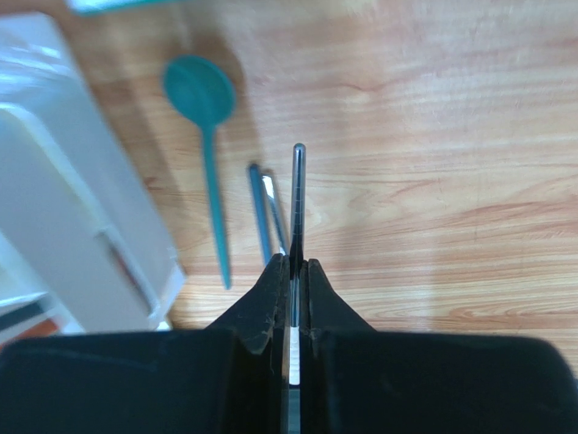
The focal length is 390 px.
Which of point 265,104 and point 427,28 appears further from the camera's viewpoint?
point 265,104

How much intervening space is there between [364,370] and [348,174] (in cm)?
22.1

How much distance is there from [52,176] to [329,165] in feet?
0.489

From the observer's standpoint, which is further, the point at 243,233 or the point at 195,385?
the point at 243,233

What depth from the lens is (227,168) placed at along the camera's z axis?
259 millimetres

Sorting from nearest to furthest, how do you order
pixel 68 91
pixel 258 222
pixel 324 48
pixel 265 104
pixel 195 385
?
pixel 195 385, pixel 68 91, pixel 324 48, pixel 265 104, pixel 258 222

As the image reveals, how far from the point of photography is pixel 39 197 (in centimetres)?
15.0

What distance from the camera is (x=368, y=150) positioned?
0.777 ft

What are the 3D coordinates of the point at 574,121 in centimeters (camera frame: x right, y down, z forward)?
(15.6, -5.2, 20.8)

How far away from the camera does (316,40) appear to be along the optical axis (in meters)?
0.209

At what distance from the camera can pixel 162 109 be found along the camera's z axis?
24.5 centimetres

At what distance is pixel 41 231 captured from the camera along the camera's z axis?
14.6 centimetres

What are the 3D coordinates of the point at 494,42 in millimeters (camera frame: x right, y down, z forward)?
(105, -89, 195)

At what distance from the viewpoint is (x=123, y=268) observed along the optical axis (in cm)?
19.2

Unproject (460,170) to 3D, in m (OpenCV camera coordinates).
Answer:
(0.103, -0.028, 0.234)

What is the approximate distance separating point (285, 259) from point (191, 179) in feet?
0.495

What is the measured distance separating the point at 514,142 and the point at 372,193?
0.086m

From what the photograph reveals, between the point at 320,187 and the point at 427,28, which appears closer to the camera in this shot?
the point at 427,28

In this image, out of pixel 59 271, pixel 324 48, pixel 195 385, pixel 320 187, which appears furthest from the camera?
pixel 320 187

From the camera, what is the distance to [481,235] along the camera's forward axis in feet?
0.832

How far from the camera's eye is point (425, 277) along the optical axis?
279mm

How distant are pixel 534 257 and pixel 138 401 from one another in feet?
0.936
